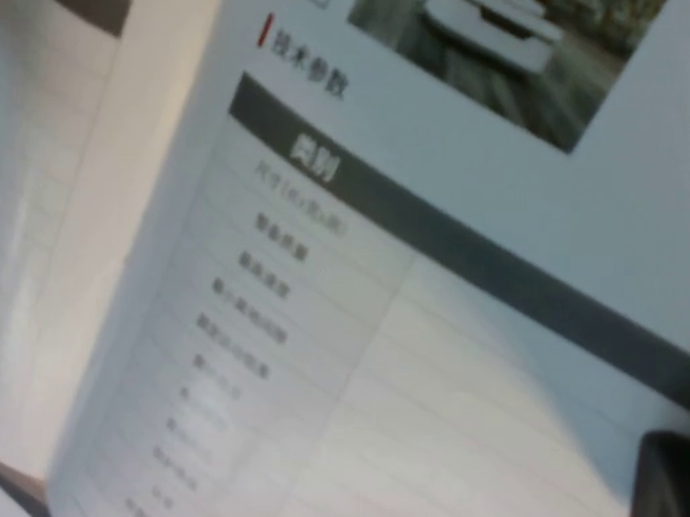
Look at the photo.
1. Please estimate how far pixel <464, 42> lies from pixel <217, 156>. (Unit: cm)
5.0 cm
2. Is the distance from the camera to pixel <656, 374> greater than the distance to pixel <326, 298>? True or false?
false
3. Who's closer to the camera, pixel <217, 156> or pixel <553, 436>?
pixel <553, 436>
